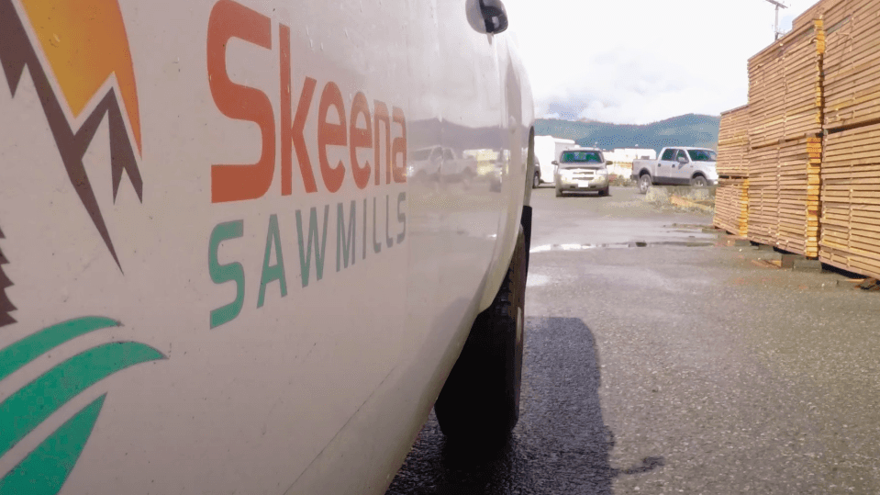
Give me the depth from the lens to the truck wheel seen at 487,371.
The camera sees the truck wheel seen at 487,371 at a depth of 3.43 meters.
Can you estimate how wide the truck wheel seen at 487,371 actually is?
Side to side, the width of the truck wheel seen at 487,371 is about 0.24 meters.
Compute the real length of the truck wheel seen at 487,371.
The maximum extent of the truck wheel seen at 487,371 is roughly 0.82 meters.
